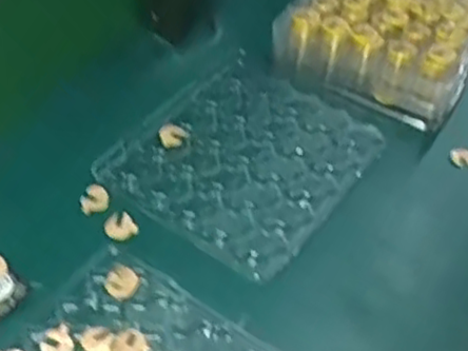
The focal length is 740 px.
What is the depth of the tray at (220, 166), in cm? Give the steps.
Edges: (93, 174), (383, 137)
Actual size ≈ 20.6 cm
Apparent size = √((383 − 93)² + (174 − 137)²) = 292 px
Depth = focal length × actual size / apparent size = 740 × 20.6 / 292 = 52.2 cm
